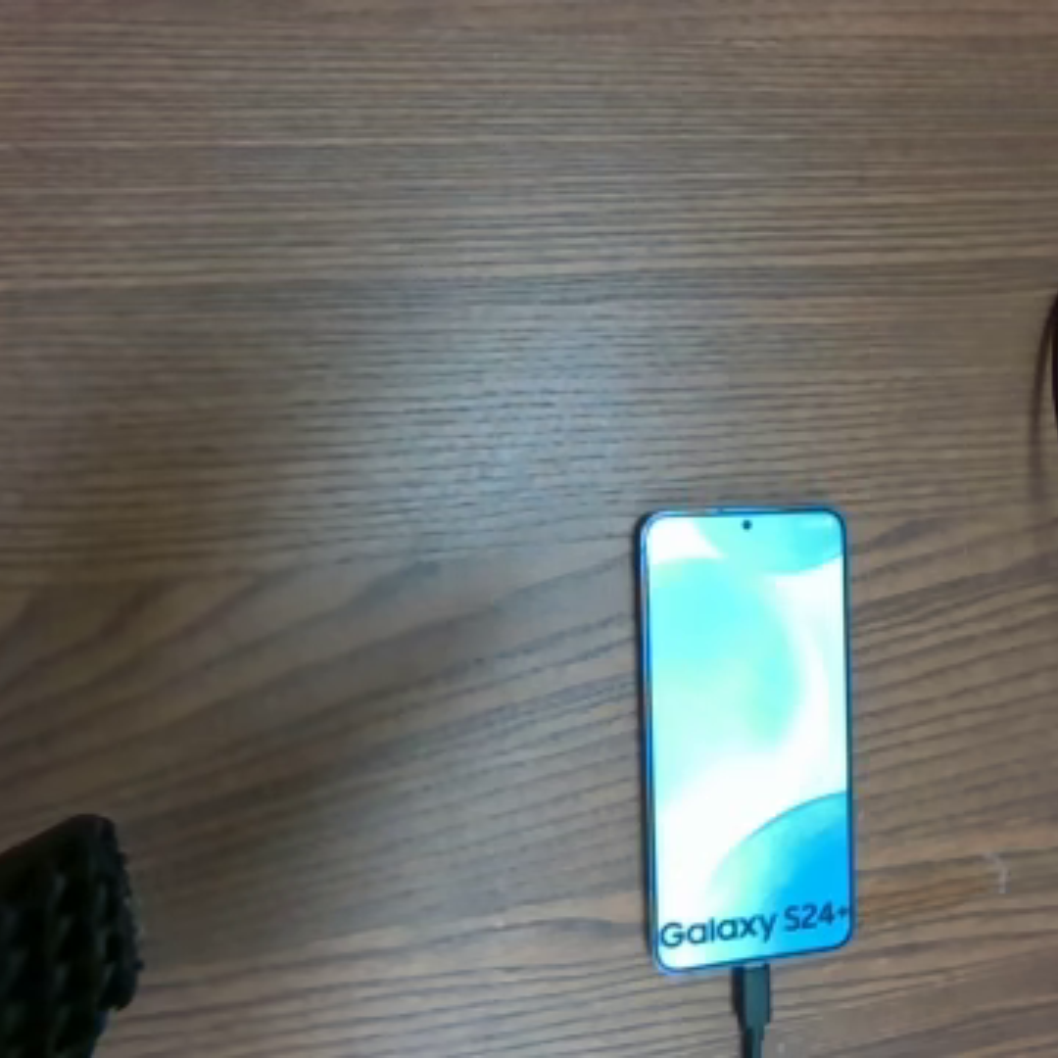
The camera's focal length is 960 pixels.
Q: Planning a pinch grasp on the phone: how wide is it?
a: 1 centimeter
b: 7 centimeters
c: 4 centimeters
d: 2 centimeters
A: b: 7 centimeters
